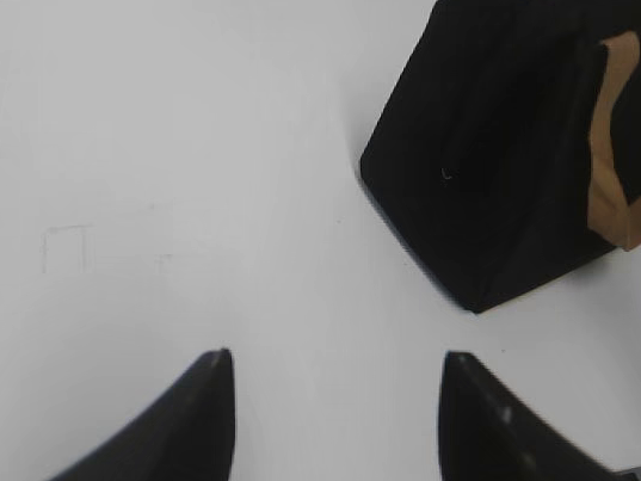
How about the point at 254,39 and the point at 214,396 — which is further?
the point at 254,39

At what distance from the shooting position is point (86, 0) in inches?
21.66

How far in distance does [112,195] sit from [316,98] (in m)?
0.185

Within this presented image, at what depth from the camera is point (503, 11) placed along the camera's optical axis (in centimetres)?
28.9

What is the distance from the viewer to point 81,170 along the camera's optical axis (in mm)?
417

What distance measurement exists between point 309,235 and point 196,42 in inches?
9.41

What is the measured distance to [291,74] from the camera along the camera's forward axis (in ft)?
1.665

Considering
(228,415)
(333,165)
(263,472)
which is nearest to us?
(228,415)

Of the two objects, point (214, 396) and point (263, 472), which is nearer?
point (214, 396)

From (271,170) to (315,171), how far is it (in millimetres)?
33

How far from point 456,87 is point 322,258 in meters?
0.136

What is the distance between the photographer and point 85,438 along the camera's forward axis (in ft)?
0.994

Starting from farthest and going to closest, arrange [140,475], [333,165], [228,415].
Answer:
[333,165] > [228,415] > [140,475]

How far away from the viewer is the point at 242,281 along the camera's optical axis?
36.9 centimetres

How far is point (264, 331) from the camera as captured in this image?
0.348 m

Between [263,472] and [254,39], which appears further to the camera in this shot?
[254,39]

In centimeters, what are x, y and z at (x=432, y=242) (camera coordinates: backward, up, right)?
(-37.9, -0.2, 7.3)

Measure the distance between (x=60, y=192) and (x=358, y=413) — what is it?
248 millimetres

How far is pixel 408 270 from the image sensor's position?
1.262 feet

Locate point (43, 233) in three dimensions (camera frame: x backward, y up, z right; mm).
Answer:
(-380, 5, -177)

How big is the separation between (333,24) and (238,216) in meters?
0.257

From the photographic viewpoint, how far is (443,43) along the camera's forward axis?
32.4 centimetres

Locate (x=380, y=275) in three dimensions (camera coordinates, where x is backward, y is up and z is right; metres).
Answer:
(-0.380, -0.023, 0.039)
